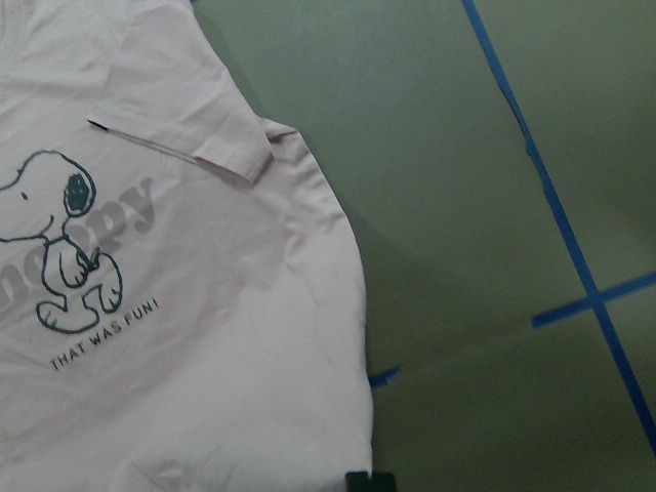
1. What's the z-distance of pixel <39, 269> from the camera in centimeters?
41.8
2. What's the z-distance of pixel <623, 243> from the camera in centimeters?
38.3
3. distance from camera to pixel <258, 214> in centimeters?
40.9
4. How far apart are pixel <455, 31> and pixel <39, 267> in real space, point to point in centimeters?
42.9
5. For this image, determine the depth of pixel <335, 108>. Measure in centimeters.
43.8
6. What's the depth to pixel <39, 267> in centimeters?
41.8
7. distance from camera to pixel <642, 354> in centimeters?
36.8
